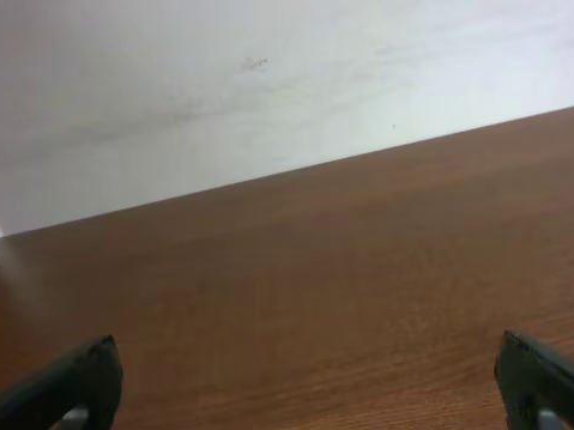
**Question:** From where this photo was taken, how far away is the point at 10,278 in mm? Roughly is fine. Use a full sentence.
**Answer:** The distance between the camera and the point at 10,278 comes out to 565 millimeters.

**Question:** What depth does the camera see the point at 173,248 at in mm? Roughly is fine. Answer in a sentence.
**Answer:** Relative to the camera, the point at 173,248 sits at a depth of 518 millimeters.

**Question:** How far would I have to move to get from the point at 245,183 to the point at 469,108 in a straight line in mm? Roughly is fine. Answer in a sentence.
**Answer:** In the real scene, the point at 245,183 and the point at 469,108 are separated by 371 millimeters, point to point.

**Question:** Guess how far the point at 31,267 is from the lens. Use mm. Roughly is fine. Answer in a sentence.
**Answer:** The distance from the camera to the point at 31,267 is 577 millimeters.

**Question:** Depth reading at the point at 245,183 in mm? Roughly is fine. Answer in a sentence.
**Answer:** The photo places the point at 245,183 at a depth of 640 millimeters.

